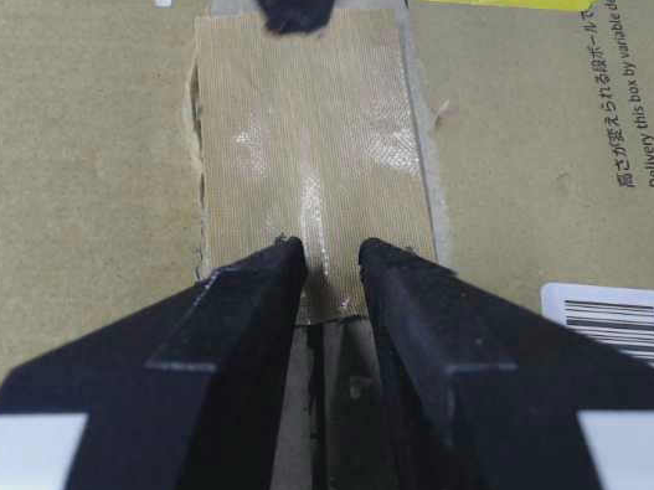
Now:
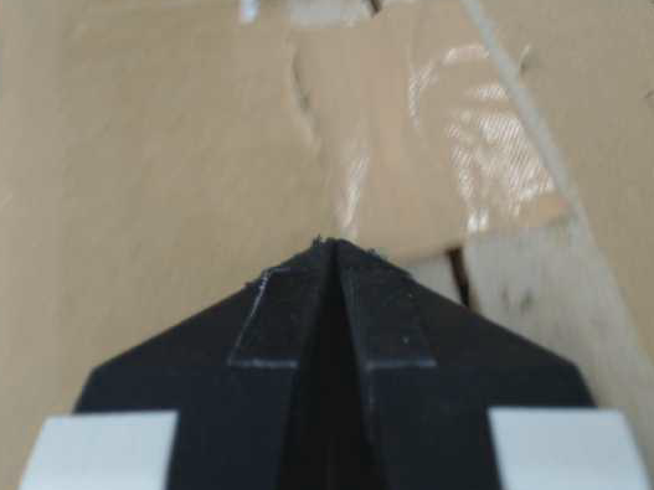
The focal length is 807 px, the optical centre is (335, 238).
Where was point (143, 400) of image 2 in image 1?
on the gripper
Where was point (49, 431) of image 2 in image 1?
on the gripper
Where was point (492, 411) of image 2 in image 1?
on the gripper
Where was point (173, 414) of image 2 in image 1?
on the gripper
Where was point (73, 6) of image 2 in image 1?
out of view
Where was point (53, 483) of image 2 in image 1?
on the gripper
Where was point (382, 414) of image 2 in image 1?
on the gripper
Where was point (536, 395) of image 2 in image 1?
on the gripper
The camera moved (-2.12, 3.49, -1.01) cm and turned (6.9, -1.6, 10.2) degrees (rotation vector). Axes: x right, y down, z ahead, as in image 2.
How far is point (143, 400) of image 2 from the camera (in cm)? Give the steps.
Same point in image 1: it moves with the camera, so can't triangulate
Depth ≈ 8.9 cm
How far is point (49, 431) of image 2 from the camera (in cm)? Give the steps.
Same point in image 1: it moves with the camera, so can't triangulate
Depth ≈ 8.2 cm
